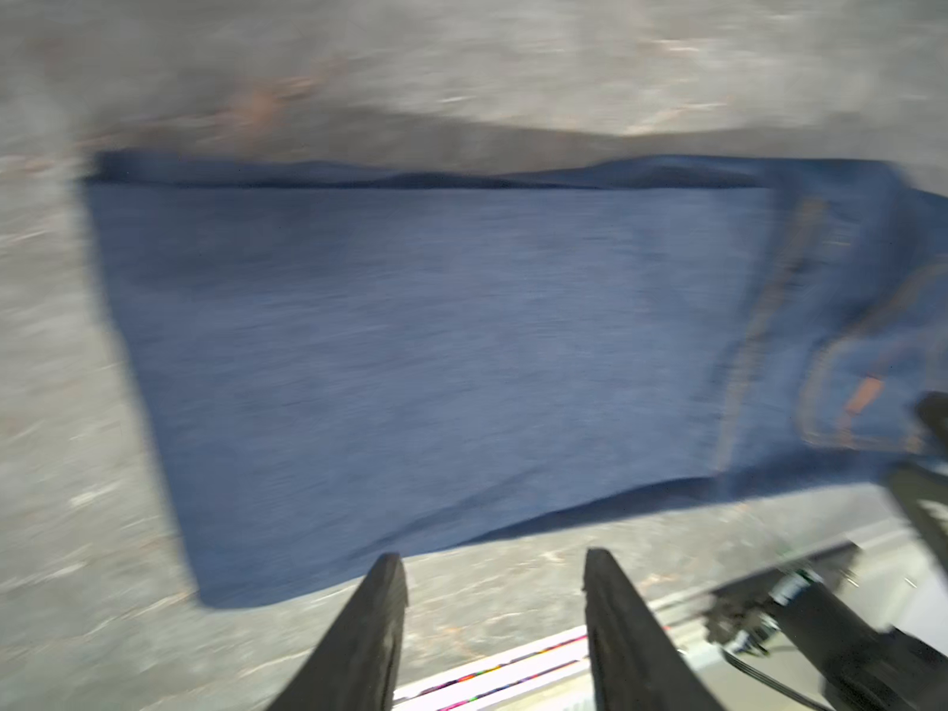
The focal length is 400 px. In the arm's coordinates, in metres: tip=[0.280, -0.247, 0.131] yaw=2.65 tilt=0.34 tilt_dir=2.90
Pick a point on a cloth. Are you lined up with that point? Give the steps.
Cloth: at (431, 361)
Spot straight below the gripper: (413, 391)
Offset right in the picture: about 0.009 m
Offset up in the picture: about 0.013 m
Picture right, in the arm's axes = (cos(yaw), sin(yaw)) = (cos(2.65), sin(2.65)) = (-0.882, 0.472)
Picture up, in the arm's axes = (-sin(yaw), cos(yaw)) = (-0.472, -0.882)
Move = offset right * picture right + offset up * picture up = 0.009 * (-0.882, 0.472) + 0.013 * (-0.472, -0.882) = (-0.014, -0.007) m
New position = tip + move = (0.280, -0.247) + (-0.014, -0.007) = (0.266, -0.254) m
Length of the move = sqrt((-0.014)^2 + (-0.007)^2) = 0.016 m
Lined up (within 0.02 m)? 0.016 < 0.02, so yes
